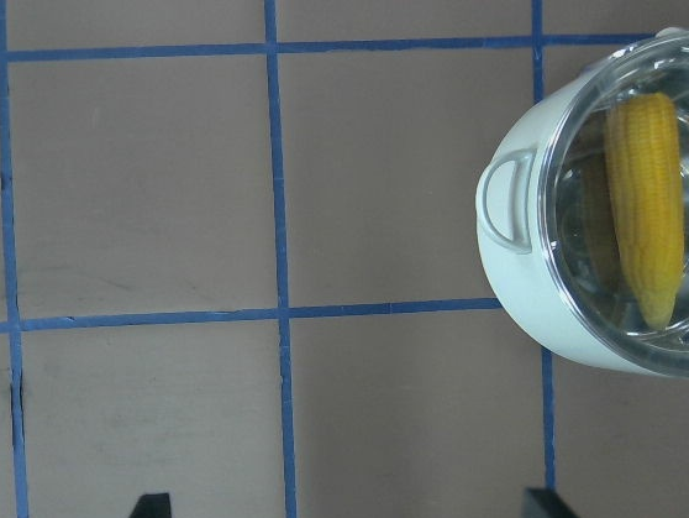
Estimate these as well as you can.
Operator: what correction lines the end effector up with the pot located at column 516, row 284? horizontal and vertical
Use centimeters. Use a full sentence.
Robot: Depth aside, aligning with the pot located at column 516, row 284 needs a move of 15.5 cm to the right and 3.8 cm up.
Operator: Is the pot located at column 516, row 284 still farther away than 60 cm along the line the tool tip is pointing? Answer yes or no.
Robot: no
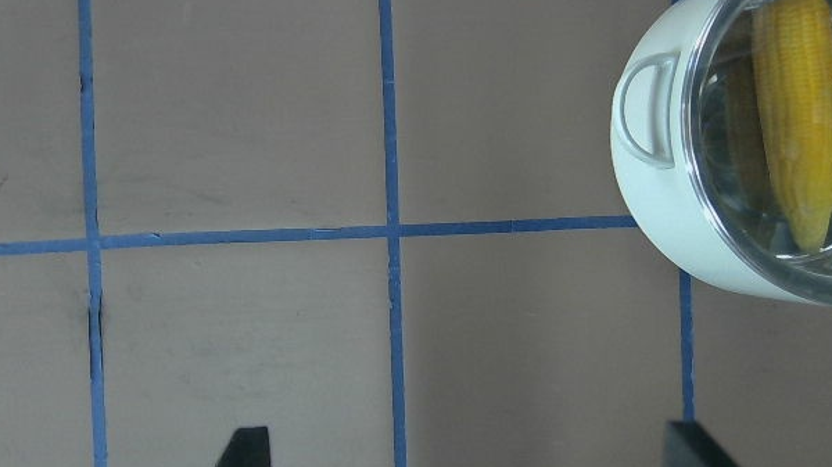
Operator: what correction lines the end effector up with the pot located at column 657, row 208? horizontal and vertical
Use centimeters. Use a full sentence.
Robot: Depth aside, aligning with the pot located at column 657, row 208 needs a move of 15.8 cm to the right and 2.8 cm up.
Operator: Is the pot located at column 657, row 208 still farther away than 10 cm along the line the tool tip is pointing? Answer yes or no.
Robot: yes
